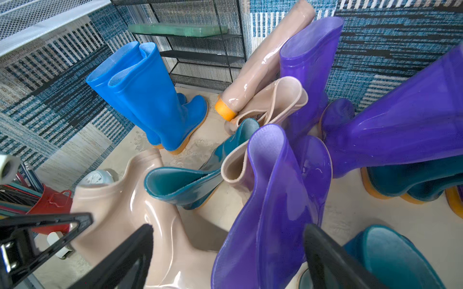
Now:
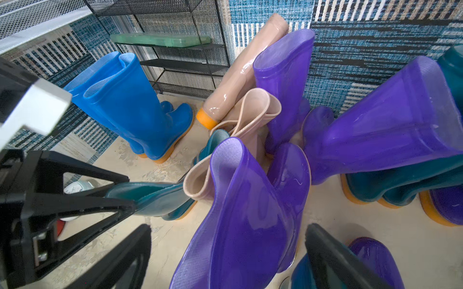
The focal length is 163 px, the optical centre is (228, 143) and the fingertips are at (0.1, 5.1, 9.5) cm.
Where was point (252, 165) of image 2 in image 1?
[290, 152]
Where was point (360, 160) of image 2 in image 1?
[390, 152]
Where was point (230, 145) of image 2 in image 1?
[266, 133]
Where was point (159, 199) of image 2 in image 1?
[199, 185]
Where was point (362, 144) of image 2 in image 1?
[394, 135]
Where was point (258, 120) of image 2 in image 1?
[290, 109]
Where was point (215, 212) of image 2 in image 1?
[256, 198]
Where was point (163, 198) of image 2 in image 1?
[202, 185]
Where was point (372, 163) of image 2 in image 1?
[403, 156]
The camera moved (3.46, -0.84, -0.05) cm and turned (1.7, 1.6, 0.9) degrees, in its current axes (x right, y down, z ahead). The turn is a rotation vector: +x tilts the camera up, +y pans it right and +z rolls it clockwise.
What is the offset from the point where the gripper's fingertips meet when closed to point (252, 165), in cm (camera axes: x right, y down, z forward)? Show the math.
Match in image 1: (290, 152)
Lens distortion: small
With the camera's turn undone = (290, 152) rotated by (-1.7, -1.6, -0.9) degrees = (285, 156)
Parallax in x = 285 - 252 = 33 px
Pixels from centre = 285 - 228 = 57 px
Depth = (focal length * move right - pixels from centre * move ahead) / parallax = (163 * 3.46 - 57 * (-0.05)) / 33 = (563.98 - (-2.85)) / 33 = 566.83 / 33 = 17.2 cm
Right of the camera = (x - centre x) * depth / focal length = (252 - 228) * 17.2 / 163 = 2.5 cm
Down from the camera = (y - centre y) * depth / focal length = (165 - 143) * 17.2 / 163 = 2.3 cm
Offset = (right, down, depth) - fingertips = (2.5, 2.3, 17.2) - (0.1, 5.1, 9.5) = (2.4, -2.8, 7.7) cm
If I closed now, would that point be between the fingertips? no
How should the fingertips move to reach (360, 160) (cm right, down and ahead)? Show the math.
Match in image 1: (390, 152)
Lens distortion: small
With the camera's turn undone = (390, 152) rotated by (-1.7, -1.6, -0.9) degrees = (382, 154)
Parallax in x = 382 - 360 = 22 px
Pixels from centre = 382 - 228 = 154 px
Depth = (focal length * move right - pixels from centre * move ahead) / parallax = (163 * 3.46 - 154 * (-0.05)) / 22 = (563.98 - (-7.7)) / 22 = 571.68 / 22 = 26.0 cm
Right of the camera ~ 21.2 cm
Down from the camera ~ 2.6 cm
Offset = (right, down, depth) - fingertips = (21.2, 2.6, 26.0) - (0.1, 5.1, 9.5) = (21.1, -2.5, 16.5) cm
If I closed now, would that point be between the fingertips? no
